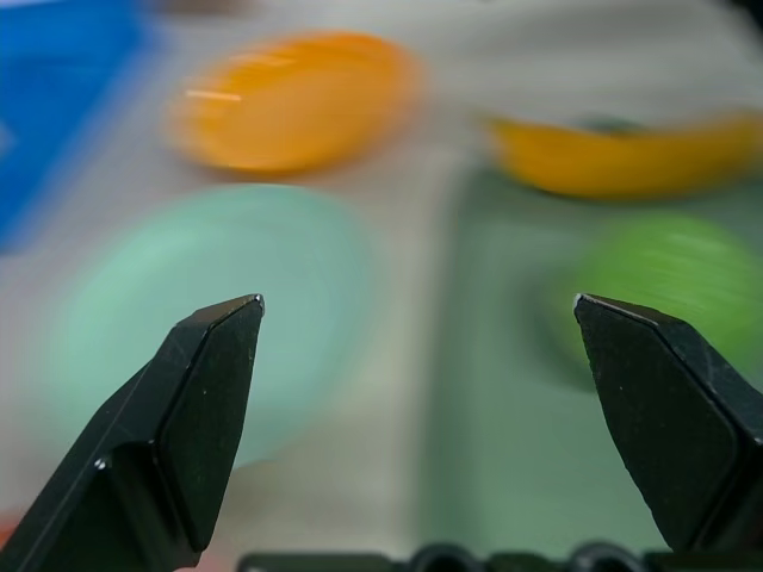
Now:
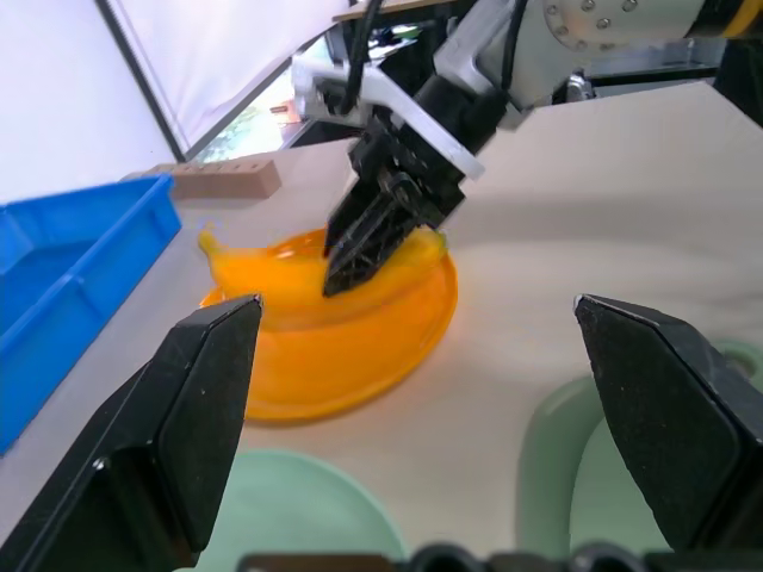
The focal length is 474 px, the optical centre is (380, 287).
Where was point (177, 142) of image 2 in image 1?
out of view
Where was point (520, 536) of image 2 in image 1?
[447, 242]
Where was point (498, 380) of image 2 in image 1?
[444, 154]
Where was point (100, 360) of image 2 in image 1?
[99, 153]
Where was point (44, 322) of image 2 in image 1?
[46, 109]
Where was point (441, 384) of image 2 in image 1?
[398, 157]
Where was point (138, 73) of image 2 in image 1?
out of view
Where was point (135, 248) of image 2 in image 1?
[116, 55]
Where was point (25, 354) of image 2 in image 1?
[35, 135]
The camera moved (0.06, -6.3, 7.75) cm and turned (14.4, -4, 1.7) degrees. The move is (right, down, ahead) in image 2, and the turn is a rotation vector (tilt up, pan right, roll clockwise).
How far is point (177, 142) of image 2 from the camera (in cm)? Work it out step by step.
In image 1: out of view, so can't triangulate
Estimated depth ≈ 114.0 cm
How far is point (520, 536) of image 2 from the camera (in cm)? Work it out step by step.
In image 1: (447, 242)
Lens distortion: small
With the camera's turn undone = (447, 242) rotated by (-14.4, 4, -1.7) degrees = (482, 360)
Disparity in y = 360 − 536 = -176 px
Pixels from centre = 360 − 287 = 73 px
Depth = (focal length × move down − pixels from centre × move ahead) ÷ disparity = (474 × (-6.3) − 73 × 7.75) ÷ (-176) = (-2986.2 − 565.75) ÷ (-176) = -3551.95 ÷ (-176) = 20.2 cm
